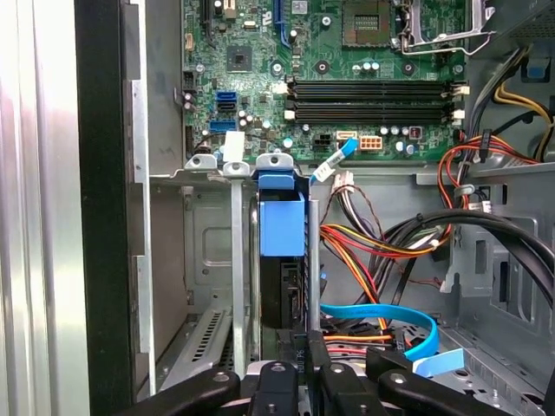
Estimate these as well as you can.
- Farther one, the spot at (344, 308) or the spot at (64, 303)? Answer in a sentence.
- The spot at (64, 303) is more distant.
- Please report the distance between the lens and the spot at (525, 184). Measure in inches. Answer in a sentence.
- The spot at (525, 184) sits about 9.1 inches away.
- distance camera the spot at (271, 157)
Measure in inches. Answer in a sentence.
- The spot at (271, 157) sits about 6.4 inches away.
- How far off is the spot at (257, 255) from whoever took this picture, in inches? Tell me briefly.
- Around 6.7 inches.
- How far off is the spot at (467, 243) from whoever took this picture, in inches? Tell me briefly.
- About 10.6 inches from the camera.
